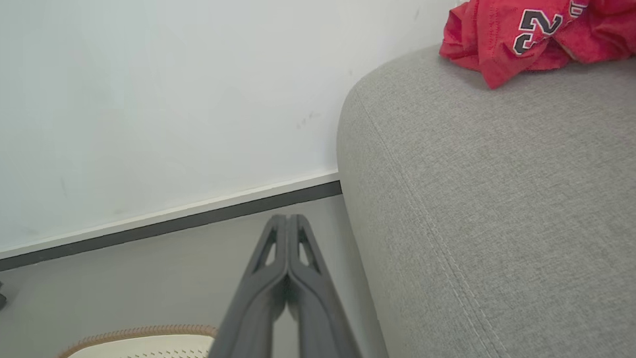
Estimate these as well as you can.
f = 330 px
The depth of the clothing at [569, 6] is 25.9 centimeters.
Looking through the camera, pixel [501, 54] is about 27.9 centimeters away.
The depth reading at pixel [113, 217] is 75.7 centimeters.
